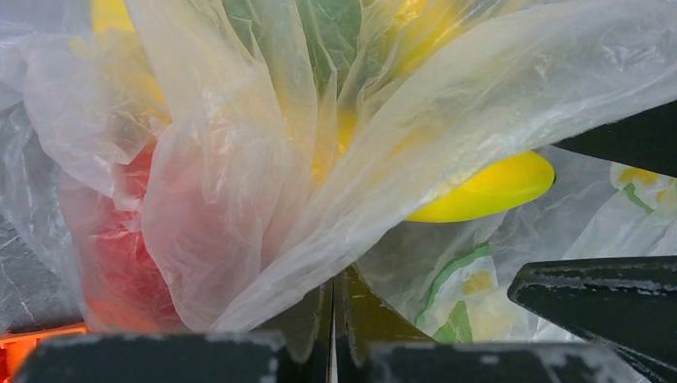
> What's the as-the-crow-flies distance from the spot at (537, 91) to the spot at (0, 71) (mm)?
approx 168mm
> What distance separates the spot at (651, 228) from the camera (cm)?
It's 21.1cm away.
